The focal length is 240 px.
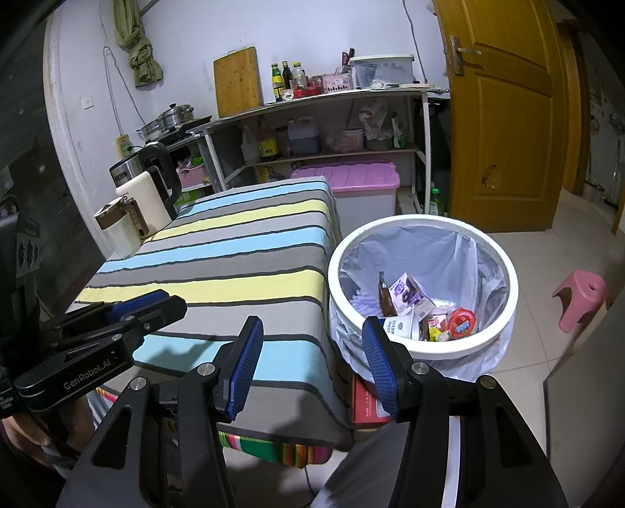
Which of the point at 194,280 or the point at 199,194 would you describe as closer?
the point at 194,280

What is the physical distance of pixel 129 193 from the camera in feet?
1.483

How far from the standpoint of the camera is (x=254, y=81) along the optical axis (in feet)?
3.566

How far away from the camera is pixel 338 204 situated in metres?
1.032

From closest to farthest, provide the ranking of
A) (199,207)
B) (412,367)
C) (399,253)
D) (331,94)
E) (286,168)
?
(412,367)
(399,253)
(199,207)
(331,94)
(286,168)

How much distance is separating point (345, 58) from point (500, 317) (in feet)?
4.596

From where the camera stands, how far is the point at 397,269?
14.89 inches

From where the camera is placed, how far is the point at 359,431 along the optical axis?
369 mm

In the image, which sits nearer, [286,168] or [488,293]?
[488,293]

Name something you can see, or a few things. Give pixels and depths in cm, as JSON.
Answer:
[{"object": "white bin", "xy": [424, 354], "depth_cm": 18.2}]

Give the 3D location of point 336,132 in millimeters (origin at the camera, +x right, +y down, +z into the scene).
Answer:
(142, -705, 1163)

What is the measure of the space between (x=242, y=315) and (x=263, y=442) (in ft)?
0.480

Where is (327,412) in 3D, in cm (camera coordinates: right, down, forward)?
(1.7, 16.0, 22.0)

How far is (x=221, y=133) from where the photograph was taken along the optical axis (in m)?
1.098

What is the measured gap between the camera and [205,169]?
108.6 centimetres

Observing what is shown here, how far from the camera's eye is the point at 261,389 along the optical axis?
189 mm

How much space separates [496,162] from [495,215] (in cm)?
29.6

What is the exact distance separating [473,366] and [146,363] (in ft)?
1.248
